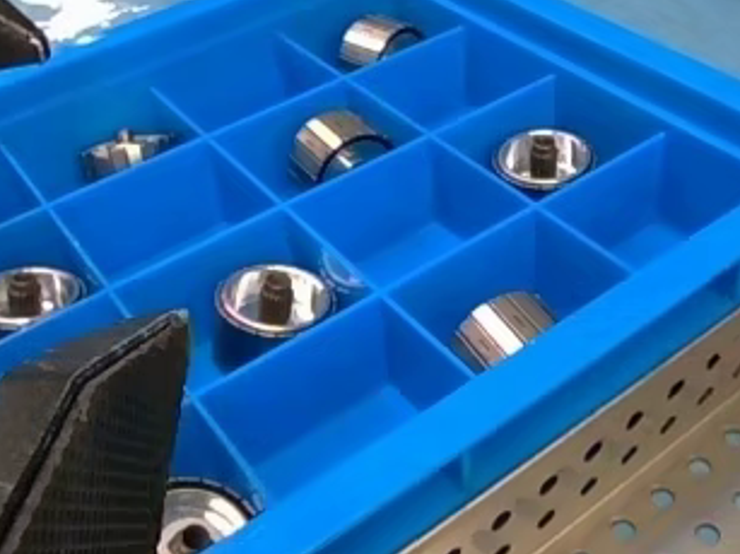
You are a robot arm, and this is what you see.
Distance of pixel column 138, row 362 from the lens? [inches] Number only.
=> 3.4
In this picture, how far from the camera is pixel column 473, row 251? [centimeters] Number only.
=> 25.9
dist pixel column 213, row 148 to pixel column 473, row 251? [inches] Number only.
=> 3.9
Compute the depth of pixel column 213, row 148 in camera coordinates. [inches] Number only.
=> 12.0
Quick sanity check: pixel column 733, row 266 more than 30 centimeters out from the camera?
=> no
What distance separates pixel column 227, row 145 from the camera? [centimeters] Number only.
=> 31.1
